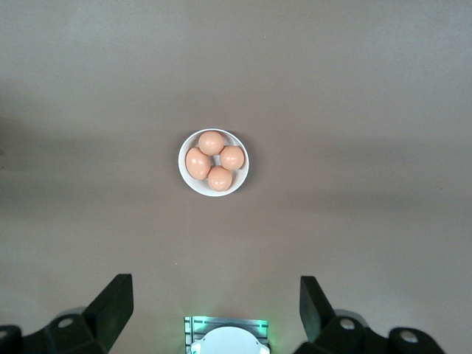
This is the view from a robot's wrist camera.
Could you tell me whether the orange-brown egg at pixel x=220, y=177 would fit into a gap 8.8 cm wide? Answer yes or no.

Yes

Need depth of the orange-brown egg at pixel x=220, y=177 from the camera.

0.483 m, roughly.

